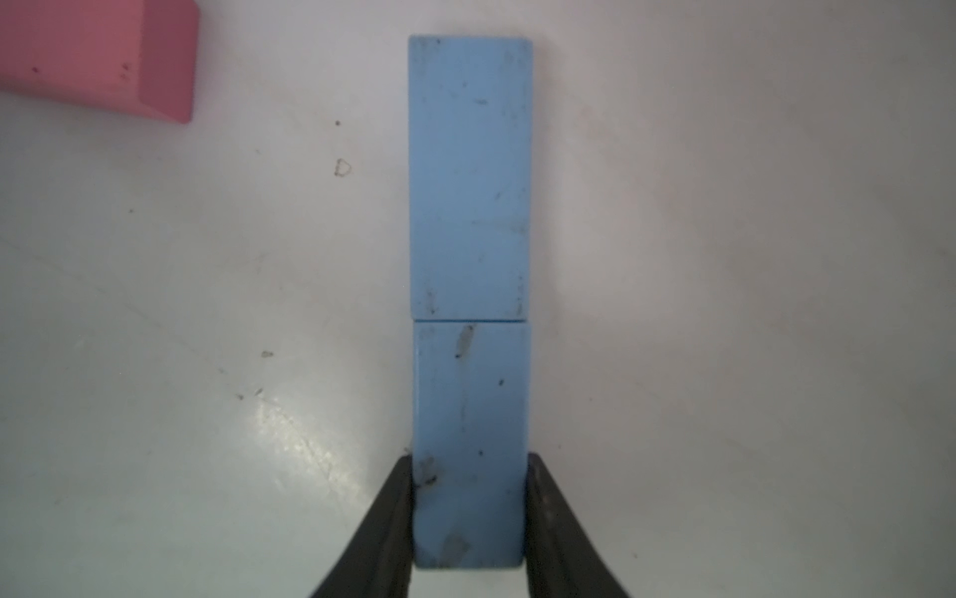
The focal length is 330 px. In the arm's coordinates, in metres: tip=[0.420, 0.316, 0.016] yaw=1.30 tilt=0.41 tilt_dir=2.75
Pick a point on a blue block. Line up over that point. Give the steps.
Blue block: at (471, 444)
Going straight down, the gripper lands at: (468, 478)
Error right in the picture ≈ 0.000 m
Error up in the picture ≈ 0.015 m
Picture right, in the arm's axes = (cos(yaw), sin(yaw)) = (cos(1.30), sin(1.30)) = (0.267, 0.964)
Picture up, in the arm's axes = (-sin(yaw), cos(yaw)) = (-0.964, 0.267)
Move = error right * picture right + error up * picture up = 0.000 * (0.267, 0.964) + 0.015 * (-0.964, 0.267) = (-0.014, 0.004) m
New position = tip + move = (0.420, 0.316) + (-0.014, 0.004) = (0.406, 0.320) m
Distance to move = sqrt((-0.014)^2 + 0.004^2) = 0.015 m
Already lined up (within 0.02 m)? 0.015 < 0.02, so yes
